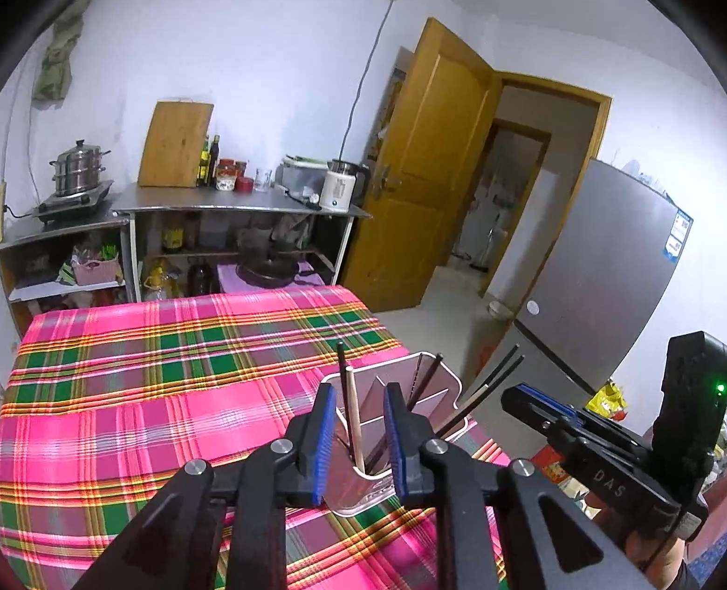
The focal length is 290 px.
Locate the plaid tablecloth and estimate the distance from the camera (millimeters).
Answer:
(132,388), 282 millimeters

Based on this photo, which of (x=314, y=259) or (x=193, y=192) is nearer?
(x=193, y=192)

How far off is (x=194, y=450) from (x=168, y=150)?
138.4 cm

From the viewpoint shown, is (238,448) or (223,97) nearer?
(238,448)

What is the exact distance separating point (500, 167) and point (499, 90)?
190.7 centimetres

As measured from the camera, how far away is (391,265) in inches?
72.85

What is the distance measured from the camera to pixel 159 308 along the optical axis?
0.438m

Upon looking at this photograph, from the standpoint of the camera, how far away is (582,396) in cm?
81.1

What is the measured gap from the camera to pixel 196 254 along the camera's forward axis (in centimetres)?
127.2

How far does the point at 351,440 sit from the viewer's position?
0.617 ft

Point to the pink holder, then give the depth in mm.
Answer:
[452,381], 299 mm

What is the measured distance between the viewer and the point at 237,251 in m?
1.409

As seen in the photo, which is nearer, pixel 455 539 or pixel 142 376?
pixel 455 539

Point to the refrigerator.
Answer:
(613, 290)

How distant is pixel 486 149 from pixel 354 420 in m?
3.618

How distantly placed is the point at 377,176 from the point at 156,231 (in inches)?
45.35

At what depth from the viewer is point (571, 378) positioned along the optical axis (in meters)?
0.859

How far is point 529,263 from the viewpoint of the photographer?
101.19 inches

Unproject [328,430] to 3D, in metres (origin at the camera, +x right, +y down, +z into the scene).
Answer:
(-0.012, 0.047, 0.092)

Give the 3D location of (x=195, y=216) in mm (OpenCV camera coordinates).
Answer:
(-836, -408, 1222)
